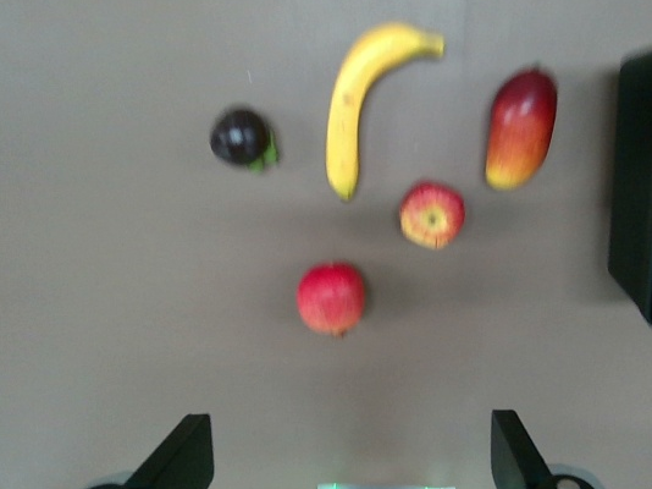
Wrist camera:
Query: Relative move from jaws to the apple?
Options: left 5.6 cm; down 6.5 cm; forward 32.0 cm | right 5.6 cm; up 6.5 cm; forward 32.0 cm | right 5.6 cm; down 6.5 cm; forward 32.0 cm | left 5.6 cm; up 6.5 cm; forward 32.0 cm
Result: right 5.6 cm; up 6.5 cm; forward 32.0 cm
Query: Tell me the gap between the fingertips and the banana.
Options: 20.0 cm | 10.8 cm | 37.0 cm
Result: 37.0 cm
